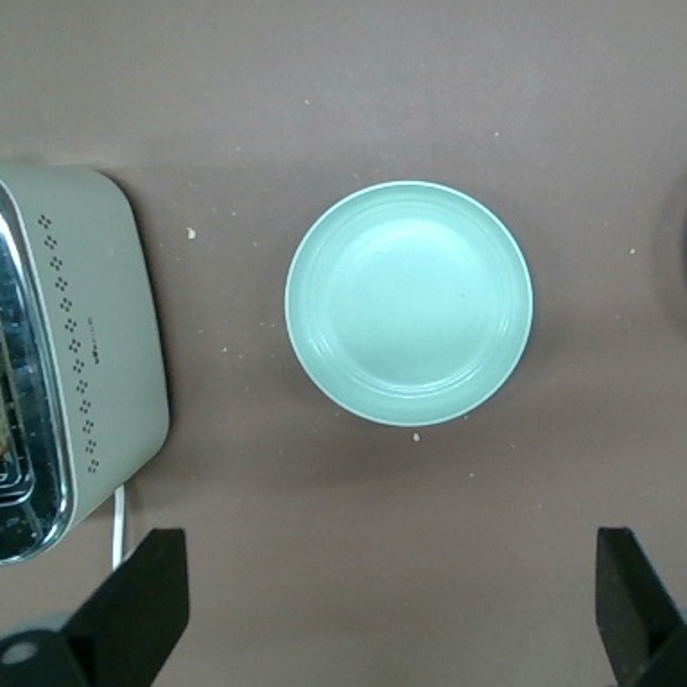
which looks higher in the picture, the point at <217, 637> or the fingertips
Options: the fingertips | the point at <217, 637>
the fingertips
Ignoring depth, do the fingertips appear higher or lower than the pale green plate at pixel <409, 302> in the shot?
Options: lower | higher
lower
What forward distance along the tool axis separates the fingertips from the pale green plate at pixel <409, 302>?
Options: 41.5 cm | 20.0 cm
41.5 cm
